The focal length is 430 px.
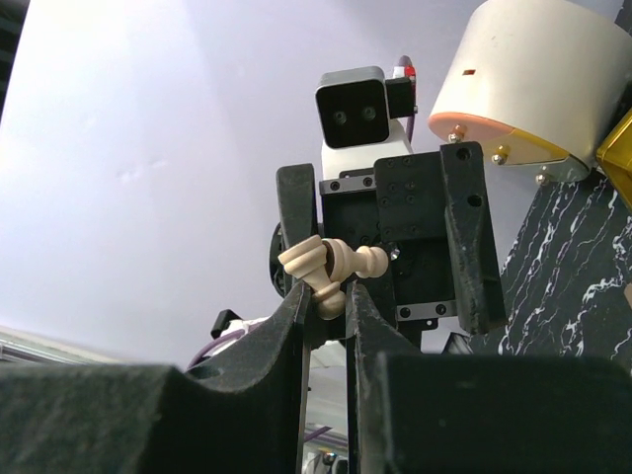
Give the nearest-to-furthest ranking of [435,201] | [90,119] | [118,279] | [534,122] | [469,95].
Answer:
[435,201], [534,122], [469,95], [90,119], [118,279]

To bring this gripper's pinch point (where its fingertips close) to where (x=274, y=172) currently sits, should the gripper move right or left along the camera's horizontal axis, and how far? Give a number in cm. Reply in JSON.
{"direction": "left", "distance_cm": 8.2}

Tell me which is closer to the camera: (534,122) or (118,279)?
(534,122)

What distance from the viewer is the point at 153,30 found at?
0.78m

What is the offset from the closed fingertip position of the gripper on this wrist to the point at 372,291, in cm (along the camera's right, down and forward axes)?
(2.6, 1.1, 8.4)

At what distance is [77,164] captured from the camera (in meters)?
0.84

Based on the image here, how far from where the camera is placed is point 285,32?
0.76 meters

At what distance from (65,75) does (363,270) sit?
0.85 metres

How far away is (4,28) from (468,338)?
2461 millimetres

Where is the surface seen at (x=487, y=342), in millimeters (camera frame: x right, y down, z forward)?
(305, 187, 736)

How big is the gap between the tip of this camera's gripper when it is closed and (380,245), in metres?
0.10

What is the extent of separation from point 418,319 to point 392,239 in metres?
0.05

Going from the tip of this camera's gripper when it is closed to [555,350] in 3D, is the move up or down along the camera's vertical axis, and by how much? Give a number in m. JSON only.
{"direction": "down", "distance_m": 0.134}

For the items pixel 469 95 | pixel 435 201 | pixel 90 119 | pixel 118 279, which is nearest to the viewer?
pixel 435 201

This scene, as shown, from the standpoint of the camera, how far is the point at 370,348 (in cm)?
8.6

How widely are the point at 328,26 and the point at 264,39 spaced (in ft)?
0.38

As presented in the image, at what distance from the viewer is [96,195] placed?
33.49 inches

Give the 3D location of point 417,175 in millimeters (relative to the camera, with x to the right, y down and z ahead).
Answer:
(58, -35, 241)

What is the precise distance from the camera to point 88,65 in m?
0.80

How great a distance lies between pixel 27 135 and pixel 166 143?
0.838 ft

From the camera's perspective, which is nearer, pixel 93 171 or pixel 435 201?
pixel 435 201

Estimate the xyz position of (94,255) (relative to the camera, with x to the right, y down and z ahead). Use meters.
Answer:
(-0.433, 0.036, 0.876)

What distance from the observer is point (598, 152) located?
522 millimetres

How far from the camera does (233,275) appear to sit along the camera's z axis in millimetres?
866

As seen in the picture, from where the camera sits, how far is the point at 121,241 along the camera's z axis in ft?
2.84

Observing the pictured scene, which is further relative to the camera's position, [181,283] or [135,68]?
[181,283]

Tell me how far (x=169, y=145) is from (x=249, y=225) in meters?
0.21
